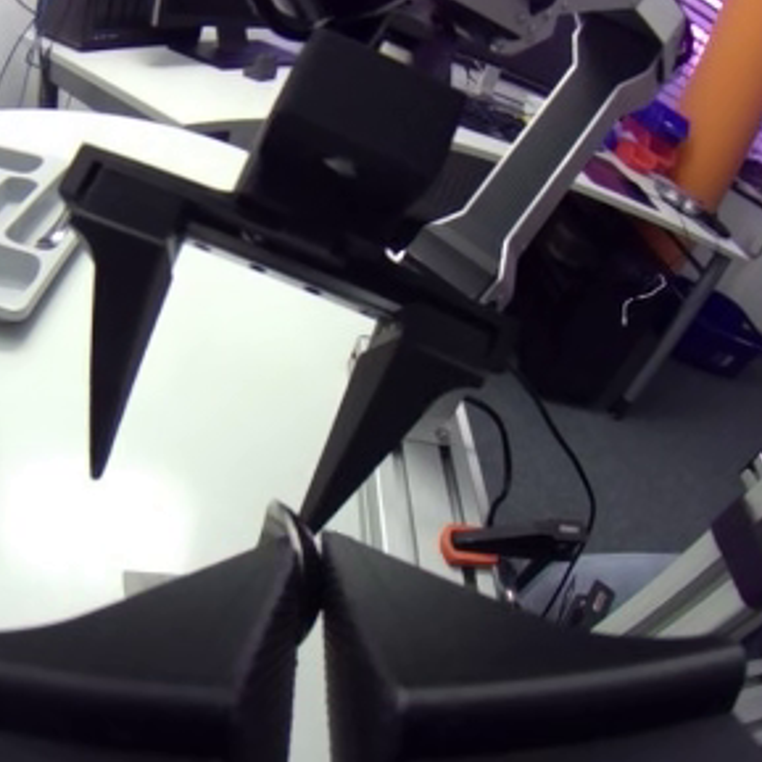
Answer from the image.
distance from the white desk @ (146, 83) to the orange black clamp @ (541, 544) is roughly 1101 millimeters
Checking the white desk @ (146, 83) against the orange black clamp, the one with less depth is the orange black clamp.
